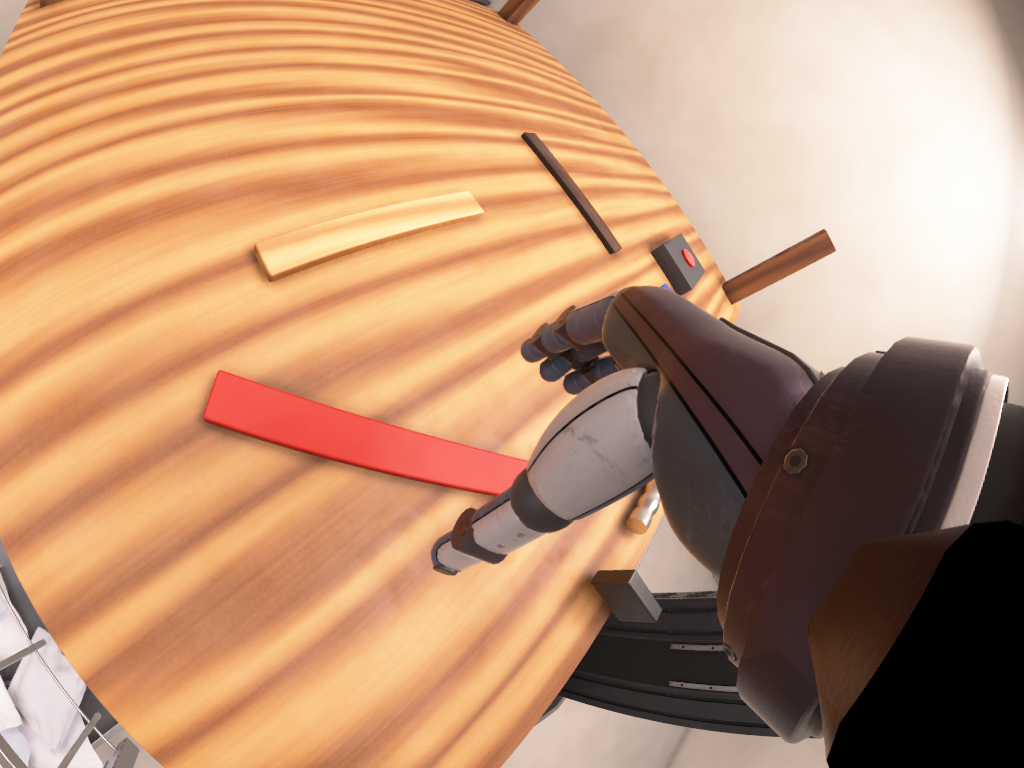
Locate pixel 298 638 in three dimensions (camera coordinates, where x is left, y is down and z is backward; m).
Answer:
(0.116, 0.139, -0.161)

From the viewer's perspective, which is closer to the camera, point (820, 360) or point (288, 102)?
point (288, 102)

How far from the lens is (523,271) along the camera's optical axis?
0.378 metres

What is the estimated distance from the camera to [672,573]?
5.340 feet

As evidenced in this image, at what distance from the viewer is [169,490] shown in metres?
0.146

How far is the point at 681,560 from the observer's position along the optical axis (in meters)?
1.702

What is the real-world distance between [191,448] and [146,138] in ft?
0.852

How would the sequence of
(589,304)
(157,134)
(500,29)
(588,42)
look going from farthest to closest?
(588,42) → (500,29) → (157,134) → (589,304)

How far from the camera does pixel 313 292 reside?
9.34 inches

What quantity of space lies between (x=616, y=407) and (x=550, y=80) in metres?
0.931

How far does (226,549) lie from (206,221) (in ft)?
0.698

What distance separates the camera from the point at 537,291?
380mm

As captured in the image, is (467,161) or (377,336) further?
(467,161)

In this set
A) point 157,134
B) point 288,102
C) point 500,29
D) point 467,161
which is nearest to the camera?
point 157,134

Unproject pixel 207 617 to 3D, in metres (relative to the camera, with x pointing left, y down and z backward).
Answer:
(0.158, 0.121, -0.135)

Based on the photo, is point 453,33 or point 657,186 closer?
point 453,33

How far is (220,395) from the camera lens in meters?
0.173

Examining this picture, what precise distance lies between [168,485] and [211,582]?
56 millimetres

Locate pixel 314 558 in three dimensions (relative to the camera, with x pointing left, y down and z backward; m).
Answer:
(0.110, 0.097, -0.185)

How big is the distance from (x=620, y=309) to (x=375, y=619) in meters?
0.211

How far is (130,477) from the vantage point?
0.133 m

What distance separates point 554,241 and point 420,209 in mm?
179

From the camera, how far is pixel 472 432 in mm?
279
